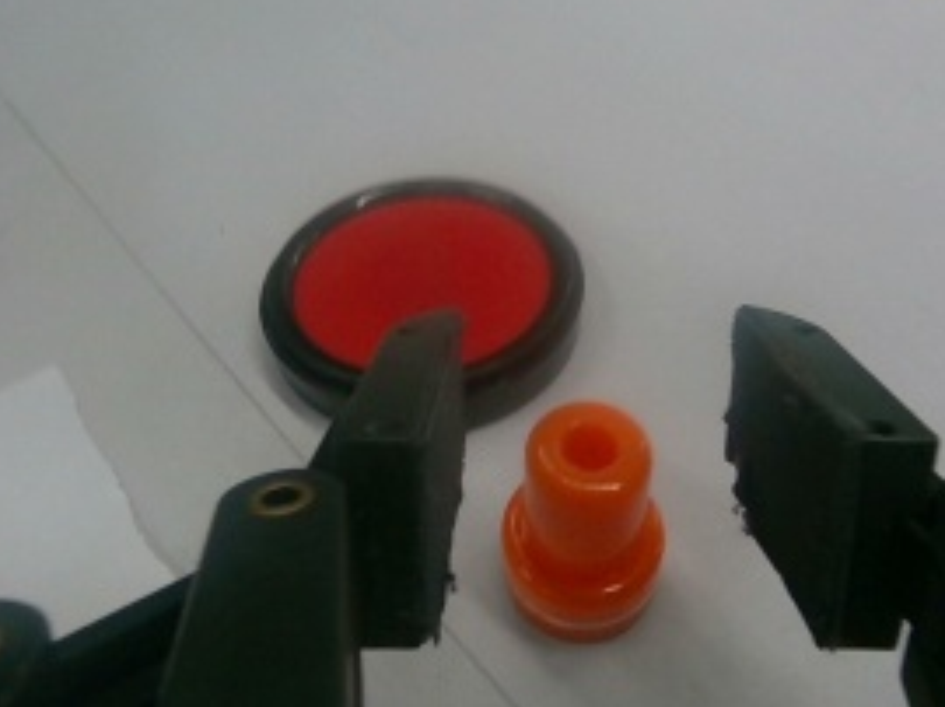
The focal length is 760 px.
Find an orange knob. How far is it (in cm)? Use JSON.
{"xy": [579, 526], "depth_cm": 10.6}
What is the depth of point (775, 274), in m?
0.182
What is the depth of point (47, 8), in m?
0.286
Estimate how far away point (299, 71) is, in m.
0.252
